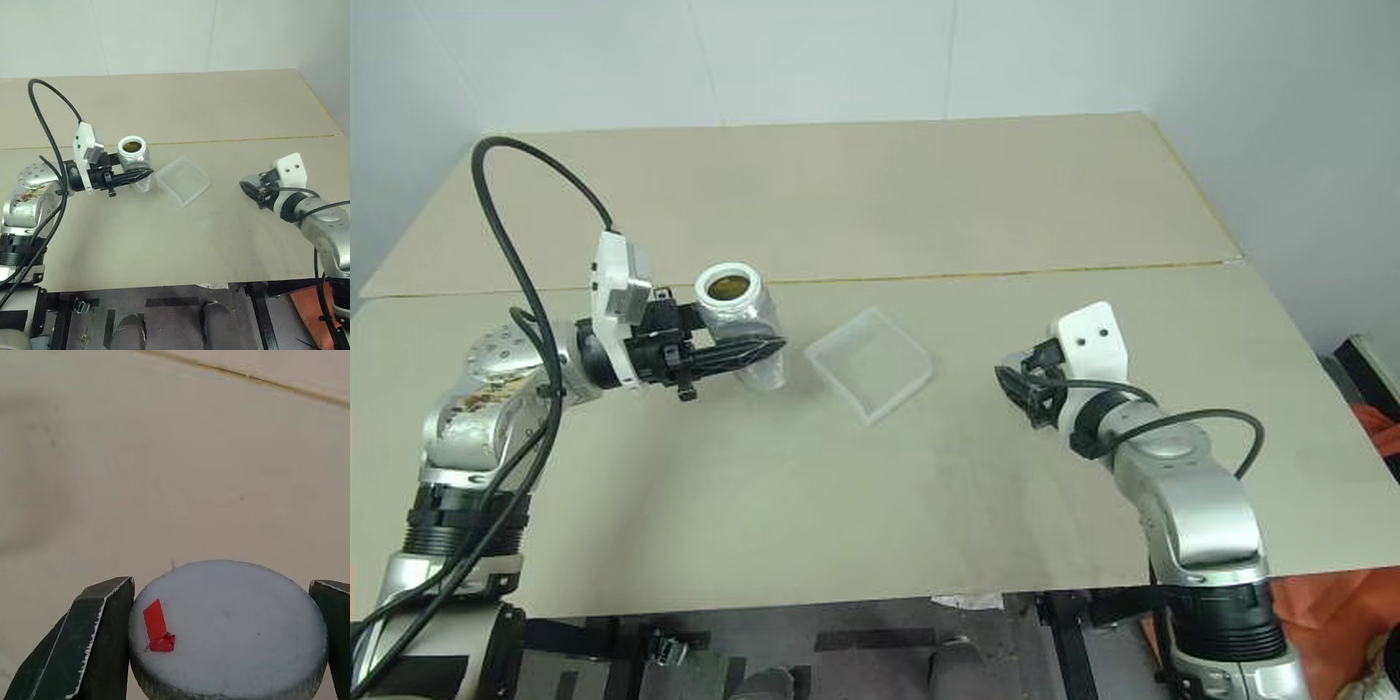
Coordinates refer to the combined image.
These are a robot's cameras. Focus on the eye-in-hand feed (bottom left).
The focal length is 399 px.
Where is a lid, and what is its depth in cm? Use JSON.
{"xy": [229, 640], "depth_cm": 8.3}
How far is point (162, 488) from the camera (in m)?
0.177
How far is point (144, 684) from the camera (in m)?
0.081
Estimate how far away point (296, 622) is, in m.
0.087
